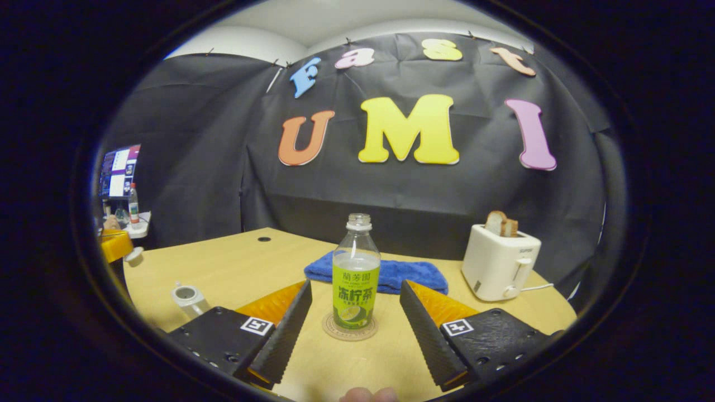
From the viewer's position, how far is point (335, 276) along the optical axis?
0.200 metres

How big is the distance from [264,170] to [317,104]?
1.604 feet

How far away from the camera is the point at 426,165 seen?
0.539m

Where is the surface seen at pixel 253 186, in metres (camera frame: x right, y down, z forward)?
(-0.611, -0.127, 0.900)

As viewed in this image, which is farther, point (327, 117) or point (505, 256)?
point (327, 117)

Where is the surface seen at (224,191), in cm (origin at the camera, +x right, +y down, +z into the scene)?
(-78.5, -9.1, 82.5)

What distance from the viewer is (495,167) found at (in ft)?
1.406

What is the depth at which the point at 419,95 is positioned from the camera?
0.545 meters

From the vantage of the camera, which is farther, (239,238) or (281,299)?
(239,238)

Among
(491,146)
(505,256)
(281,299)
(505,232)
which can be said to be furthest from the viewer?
(491,146)

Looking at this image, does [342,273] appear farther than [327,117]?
No

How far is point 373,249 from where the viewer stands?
20.5 centimetres

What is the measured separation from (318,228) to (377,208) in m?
0.277

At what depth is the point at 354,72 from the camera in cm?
68.9

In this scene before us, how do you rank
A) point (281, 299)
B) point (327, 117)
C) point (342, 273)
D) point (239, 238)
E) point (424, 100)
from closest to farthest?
point (281, 299), point (342, 273), point (424, 100), point (239, 238), point (327, 117)

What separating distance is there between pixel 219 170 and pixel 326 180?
2.298 ft

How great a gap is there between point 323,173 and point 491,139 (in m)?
0.643

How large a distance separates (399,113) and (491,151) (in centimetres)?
36.6

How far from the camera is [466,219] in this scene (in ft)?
1.590

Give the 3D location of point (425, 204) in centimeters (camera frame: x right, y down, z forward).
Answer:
(21.0, -0.4, 53.9)

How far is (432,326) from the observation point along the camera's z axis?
6.9 centimetres

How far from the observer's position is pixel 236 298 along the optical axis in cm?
25.2

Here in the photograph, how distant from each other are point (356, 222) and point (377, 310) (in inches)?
8.90
